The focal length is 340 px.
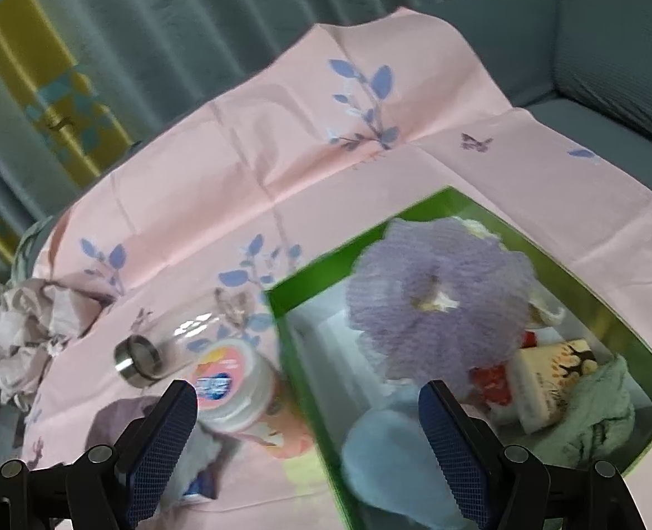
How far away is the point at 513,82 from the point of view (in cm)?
53.8

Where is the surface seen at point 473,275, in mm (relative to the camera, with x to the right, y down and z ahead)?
(87, 5, 191)

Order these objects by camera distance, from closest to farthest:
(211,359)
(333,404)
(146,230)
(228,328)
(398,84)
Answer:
(211,359) < (333,404) < (228,328) < (398,84) < (146,230)

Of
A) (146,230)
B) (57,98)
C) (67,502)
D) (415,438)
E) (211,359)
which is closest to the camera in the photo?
(67,502)

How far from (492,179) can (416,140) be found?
0.573 feet

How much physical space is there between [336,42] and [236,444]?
596 millimetres

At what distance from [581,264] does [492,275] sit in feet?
0.563

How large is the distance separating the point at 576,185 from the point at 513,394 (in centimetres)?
31.8

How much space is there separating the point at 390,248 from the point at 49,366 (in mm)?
732

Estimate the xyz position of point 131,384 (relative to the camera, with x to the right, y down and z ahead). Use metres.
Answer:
(-0.243, 0.145, 0.360)

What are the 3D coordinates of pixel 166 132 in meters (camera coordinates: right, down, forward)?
(-0.298, -0.258, 0.573)

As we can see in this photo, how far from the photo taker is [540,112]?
49.6cm

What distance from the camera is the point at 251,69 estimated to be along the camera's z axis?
862 millimetres

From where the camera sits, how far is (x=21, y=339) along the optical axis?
487 millimetres

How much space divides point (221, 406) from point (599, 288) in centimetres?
33.1

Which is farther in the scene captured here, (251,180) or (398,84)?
(251,180)

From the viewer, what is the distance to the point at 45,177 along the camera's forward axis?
2.648ft

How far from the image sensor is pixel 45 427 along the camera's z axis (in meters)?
0.401

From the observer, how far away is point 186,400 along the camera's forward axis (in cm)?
9.7

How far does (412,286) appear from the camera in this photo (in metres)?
0.201

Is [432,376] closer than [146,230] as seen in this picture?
Yes

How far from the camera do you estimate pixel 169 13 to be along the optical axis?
698mm
